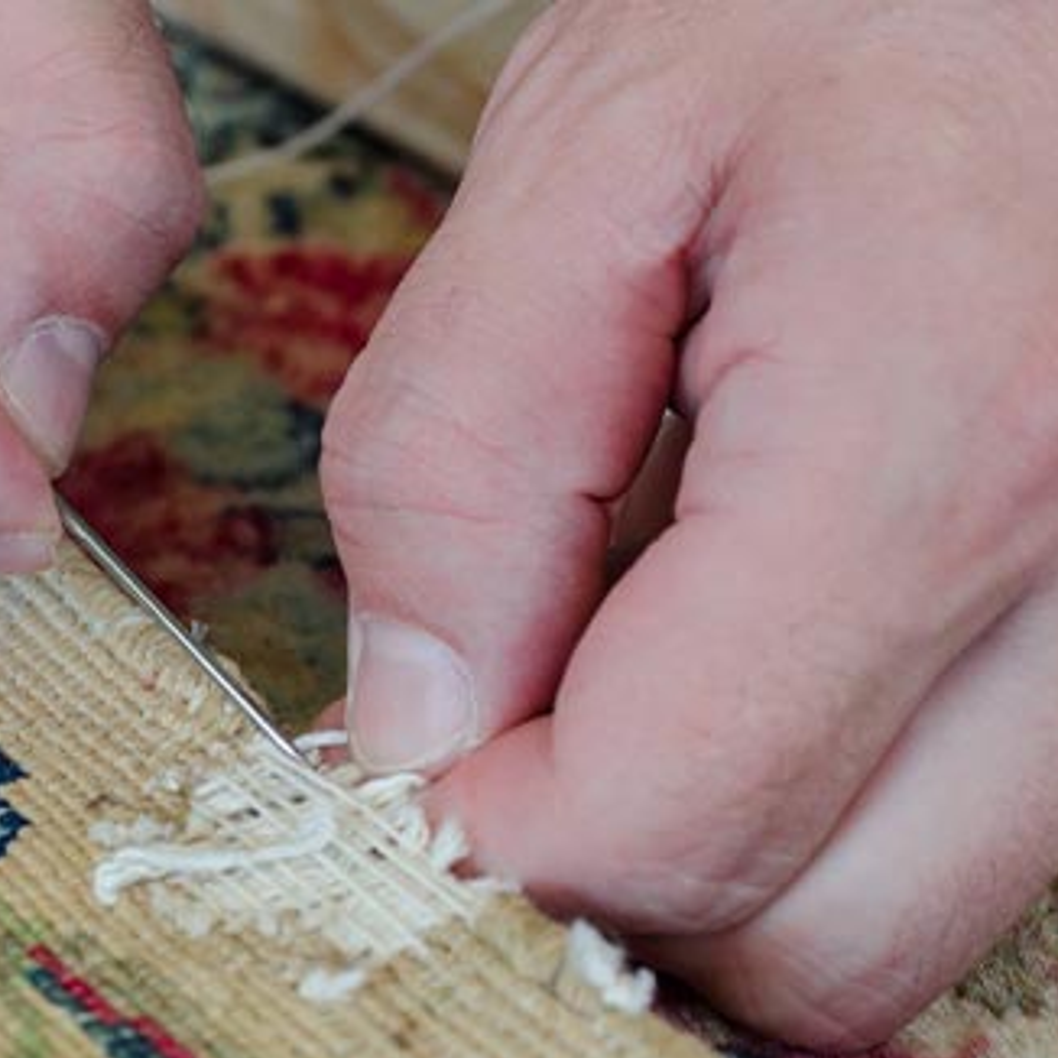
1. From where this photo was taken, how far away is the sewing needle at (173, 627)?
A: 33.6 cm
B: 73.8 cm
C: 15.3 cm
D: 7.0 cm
A
